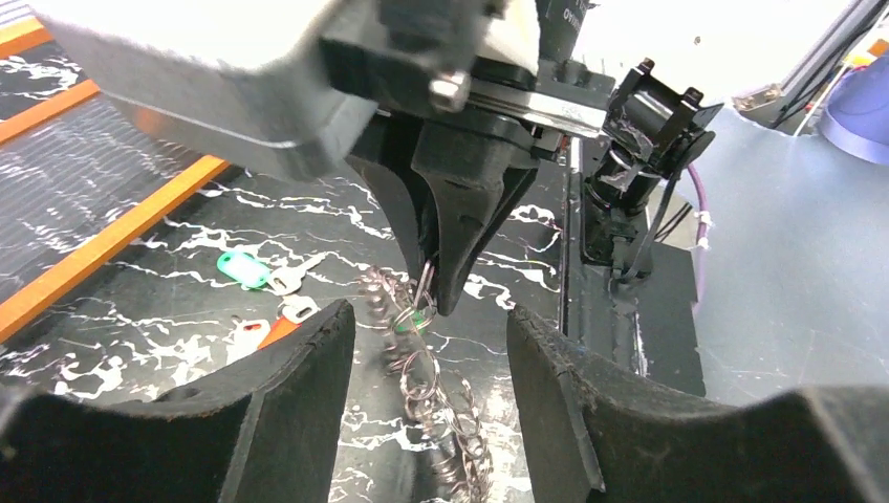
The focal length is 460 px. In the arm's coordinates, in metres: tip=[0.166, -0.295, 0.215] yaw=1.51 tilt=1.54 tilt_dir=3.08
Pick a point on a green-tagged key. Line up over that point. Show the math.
Green-tagged key: pixel (239, 264)
Spot straight below the gripper: (429, 309)
Offset right in the image ≈ -0.132 m
Offset up in the image ≈ 0.146 m
Image right, in the arm's axes = (cos(yaw), sin(yaw)) = (cos(1.51), sin(1.51)) = (0.061, 0.998)
Image up, in the arm's axes = (-sin(yaw), cos(yaw)) = (-0.998, 0.061)
Move = offset right × image right + offset up × image up = -0.132 × (0.061, 0.998) + 0.146 × (-0.998, 0.061) = (-0.154, -0.123) m
Goal = tip + move = (0.166, -0.295) + (-0.154, -0.123) = (0.012, -0.418) m
Length of the move = √((-0.154)² + (-0.123)²) = 0.197 m
Lined up before moving (within 0.02 m)? 0.197 ≥ 0.02, so no
